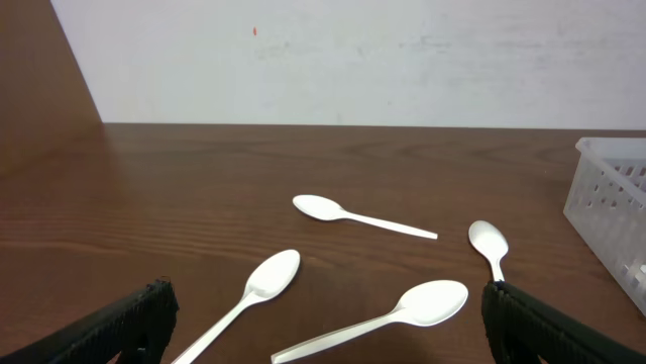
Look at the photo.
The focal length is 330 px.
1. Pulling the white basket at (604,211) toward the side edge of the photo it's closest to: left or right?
Right.
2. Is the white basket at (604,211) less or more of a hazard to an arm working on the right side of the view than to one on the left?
More.
